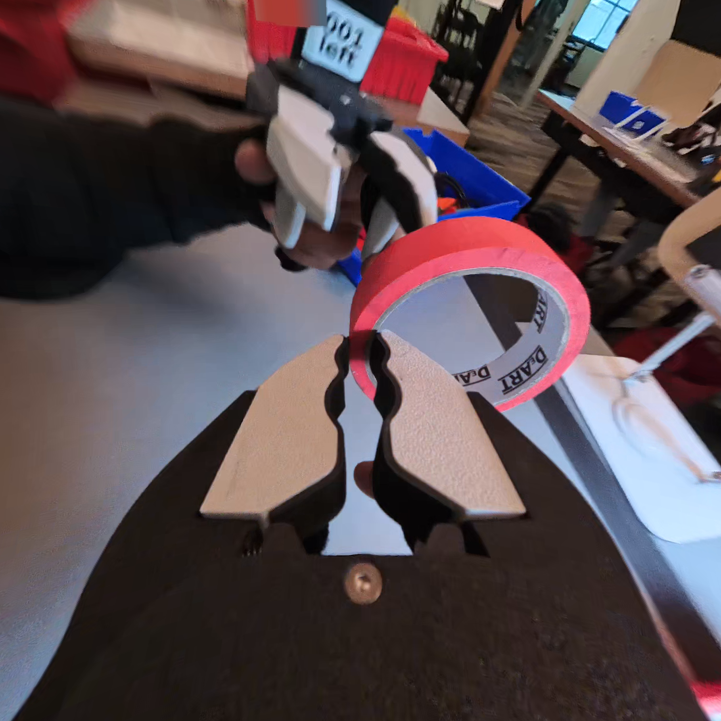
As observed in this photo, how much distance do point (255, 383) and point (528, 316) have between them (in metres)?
0.393

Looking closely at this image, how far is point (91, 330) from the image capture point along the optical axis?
0.279m

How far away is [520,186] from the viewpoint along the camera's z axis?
9.495 ft

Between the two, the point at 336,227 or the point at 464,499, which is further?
the point at 336,227

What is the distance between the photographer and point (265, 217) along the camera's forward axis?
23.6cm

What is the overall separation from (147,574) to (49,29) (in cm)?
80.8

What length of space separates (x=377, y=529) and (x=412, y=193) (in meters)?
0.229

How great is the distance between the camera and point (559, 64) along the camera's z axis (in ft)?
14.382

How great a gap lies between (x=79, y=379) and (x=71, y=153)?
16.9 centimetres

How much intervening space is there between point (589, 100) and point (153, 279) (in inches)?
220.50

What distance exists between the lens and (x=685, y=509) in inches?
13.08

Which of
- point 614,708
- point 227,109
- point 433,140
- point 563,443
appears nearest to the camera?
point 614,708

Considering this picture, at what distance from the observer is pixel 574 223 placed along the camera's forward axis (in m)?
2.690

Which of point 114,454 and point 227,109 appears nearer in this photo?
point 114,454

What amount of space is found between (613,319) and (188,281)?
2.166 meters

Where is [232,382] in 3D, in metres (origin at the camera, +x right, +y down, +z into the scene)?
(-0.113, 0.020, 0.285)

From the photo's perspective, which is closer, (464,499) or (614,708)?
(614,708)

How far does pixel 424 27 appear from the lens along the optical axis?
14.628 feet

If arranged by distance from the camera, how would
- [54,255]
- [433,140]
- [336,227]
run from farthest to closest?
1. [433,140]
2. [54,255]
3. [336,227]

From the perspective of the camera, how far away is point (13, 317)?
0.268 m

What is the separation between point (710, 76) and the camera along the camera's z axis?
1.248m

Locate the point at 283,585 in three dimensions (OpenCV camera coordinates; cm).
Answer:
(-1.2, 3.5, 5.0)

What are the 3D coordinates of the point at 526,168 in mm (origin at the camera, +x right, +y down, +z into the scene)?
(1709, -1975, 3252)
